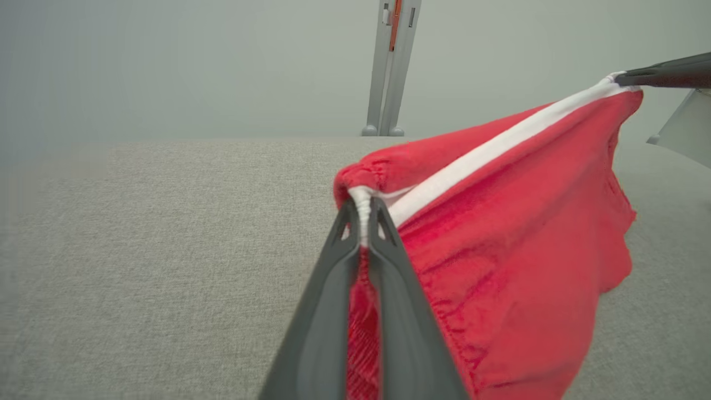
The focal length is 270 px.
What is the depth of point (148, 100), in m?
0.574
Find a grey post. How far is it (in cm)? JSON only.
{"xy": [391, 67], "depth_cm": 60.6}
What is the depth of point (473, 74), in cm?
63.6
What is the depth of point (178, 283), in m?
0.180
